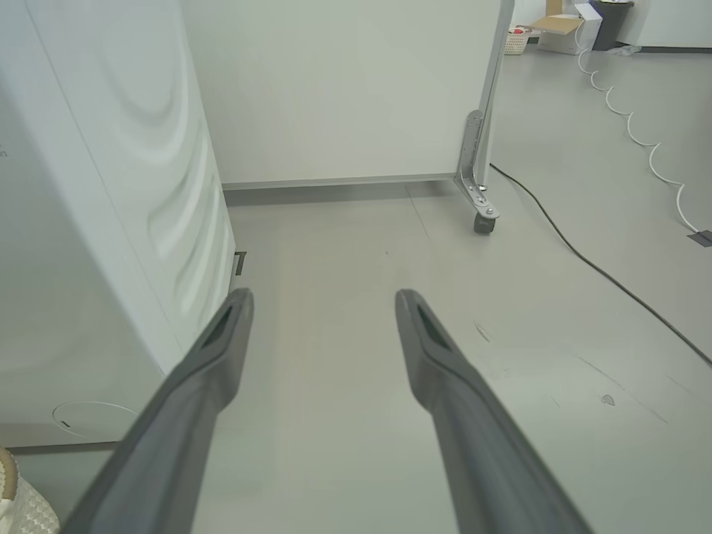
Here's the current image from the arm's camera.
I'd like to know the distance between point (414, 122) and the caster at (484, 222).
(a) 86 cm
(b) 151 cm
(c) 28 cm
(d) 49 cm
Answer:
c
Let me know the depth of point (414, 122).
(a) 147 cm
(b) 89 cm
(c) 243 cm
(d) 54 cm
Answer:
b
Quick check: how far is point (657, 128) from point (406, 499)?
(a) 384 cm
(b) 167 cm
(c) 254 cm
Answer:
b
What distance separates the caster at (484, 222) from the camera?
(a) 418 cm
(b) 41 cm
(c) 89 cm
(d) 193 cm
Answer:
c
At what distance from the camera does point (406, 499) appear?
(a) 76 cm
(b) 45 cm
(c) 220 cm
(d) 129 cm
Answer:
b
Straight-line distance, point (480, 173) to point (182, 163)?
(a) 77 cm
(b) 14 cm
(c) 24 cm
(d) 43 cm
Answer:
a
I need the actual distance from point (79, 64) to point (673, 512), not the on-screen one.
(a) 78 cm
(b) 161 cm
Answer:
a
